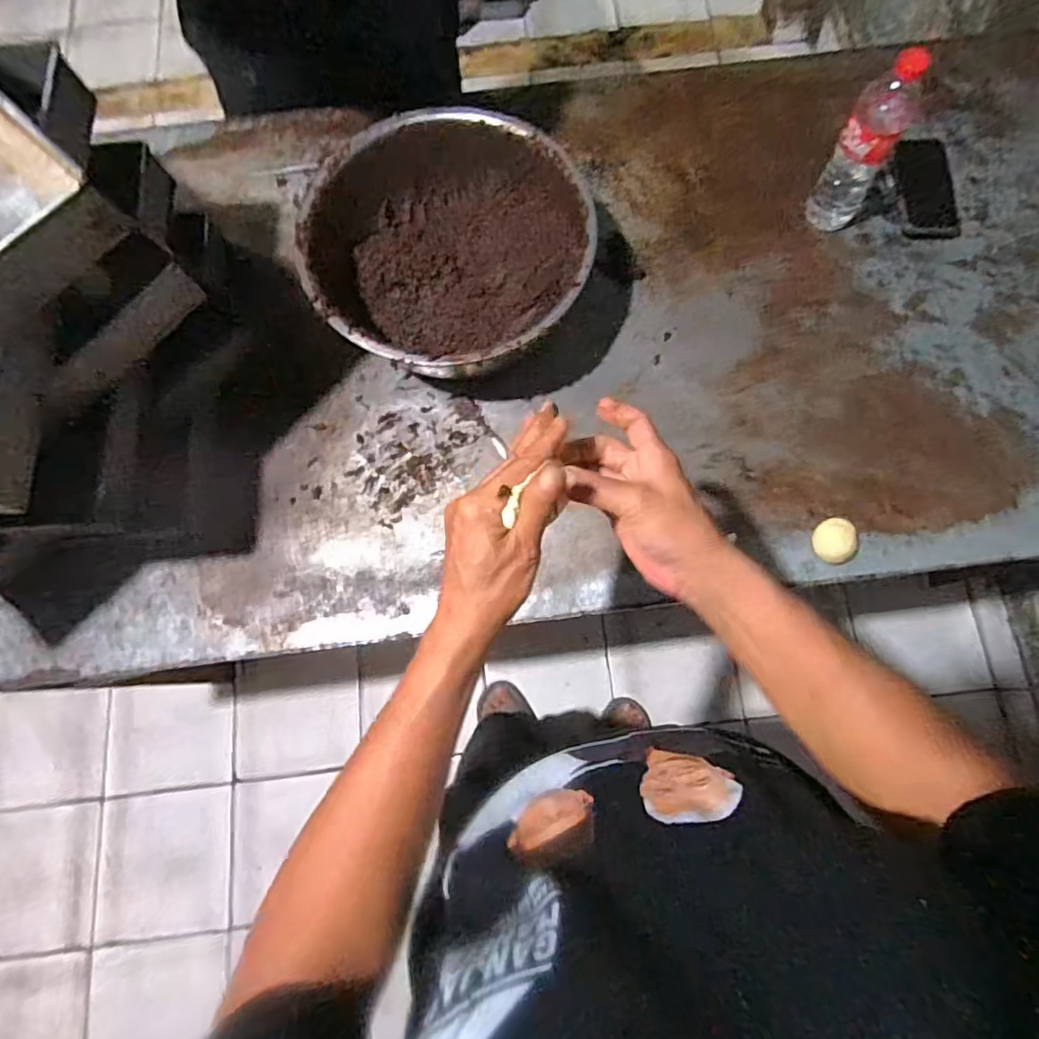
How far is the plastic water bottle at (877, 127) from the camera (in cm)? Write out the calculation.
Edge pixels: (924, 47), (814, 229)
Physical size ≈ 26.5 cm
Apparent size = √((924 - 814)² + (229 - 47)²) = 213 px
Focal length ≈ 590 px
Depth = focal length · physical size / apparent size = 590 · 26.5 / 213 = 73.4 cm
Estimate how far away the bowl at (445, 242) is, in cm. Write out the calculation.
Edge pixels: (294, 242), (597, 242)
Physical size ≈ 38.6 cm
Apparent size = 597 - 294 = 303 px
Depth = focal length · physical size / apparent size = 590 · 38.6 / 303 = 75.2 cm
